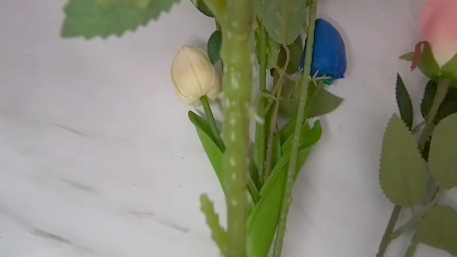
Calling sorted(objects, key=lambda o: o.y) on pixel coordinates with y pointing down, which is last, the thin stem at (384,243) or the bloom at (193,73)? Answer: the thin stem
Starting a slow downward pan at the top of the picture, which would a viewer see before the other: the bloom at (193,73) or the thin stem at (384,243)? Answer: the bloom
